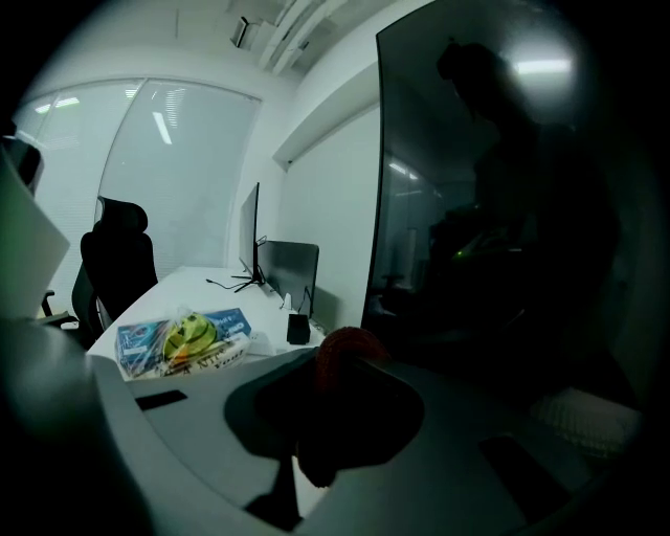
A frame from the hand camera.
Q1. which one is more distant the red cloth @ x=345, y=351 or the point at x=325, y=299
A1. That would be the point at x=325, y=299.

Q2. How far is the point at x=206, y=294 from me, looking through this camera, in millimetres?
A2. Maybe 568 millimetres.

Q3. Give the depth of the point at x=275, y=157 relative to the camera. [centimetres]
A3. I'd estimate 118.6 centimetres.

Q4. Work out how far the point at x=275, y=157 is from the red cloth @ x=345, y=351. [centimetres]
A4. 159.9 centimetres

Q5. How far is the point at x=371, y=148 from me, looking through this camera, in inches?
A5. The depth is 21.9 inches.

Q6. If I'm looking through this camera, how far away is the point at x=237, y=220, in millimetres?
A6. Roughly 1159 millimetres from the viewpoint.

